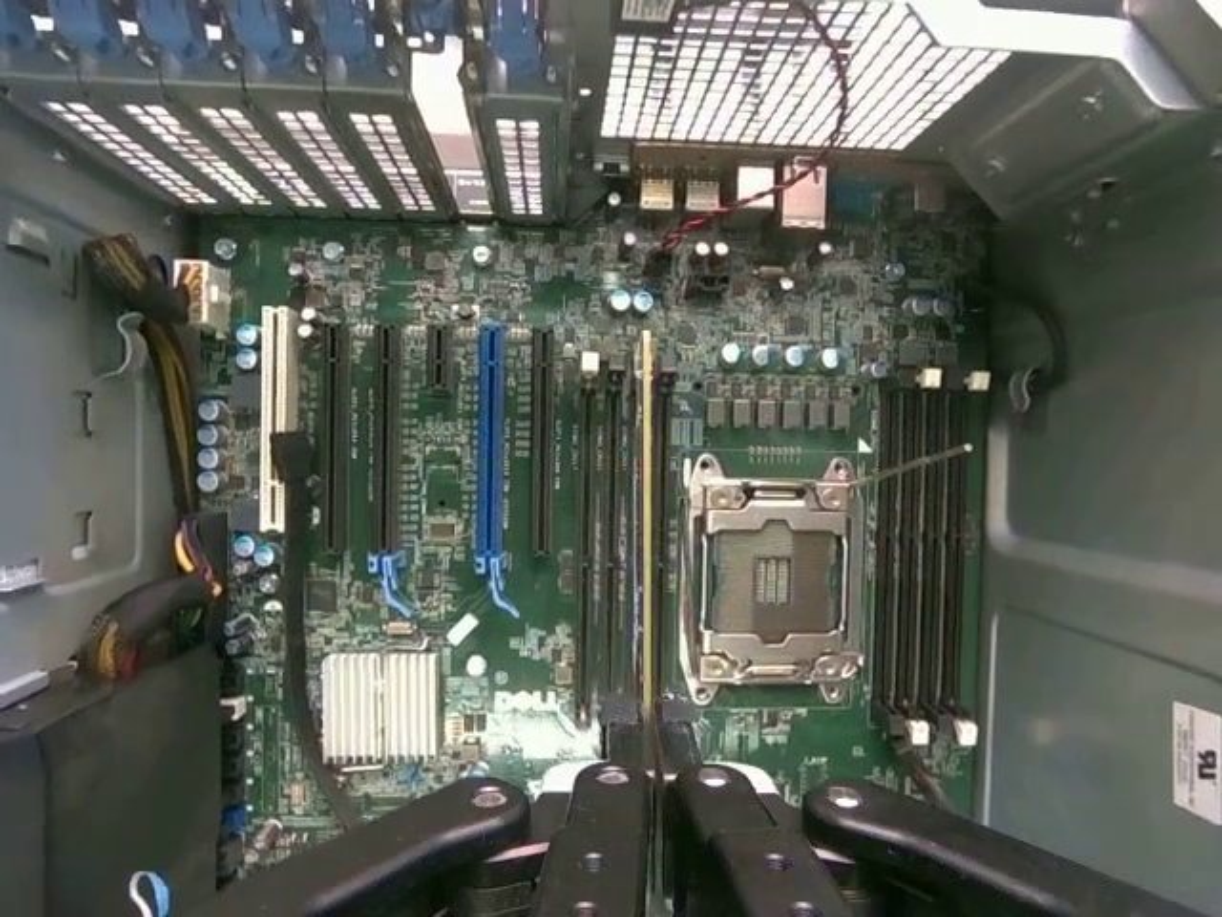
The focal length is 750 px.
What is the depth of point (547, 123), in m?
0.21
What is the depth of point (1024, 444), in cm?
30.1
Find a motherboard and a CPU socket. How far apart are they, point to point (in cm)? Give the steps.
Motherboard: at (673, 419), depth ≈ 30.8 cm
CPU socket: at (770, 572), depth ≈ 31.0 cm
Gap in the image plane ≈ 7.5 cm
Depth gap = 31.0 − 30.8 = 0.2 cm
Total distance = √(gap in the image plane² + depth gap²) = √(7.5² + 0.2²) = 7.5 cm
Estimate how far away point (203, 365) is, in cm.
29.5
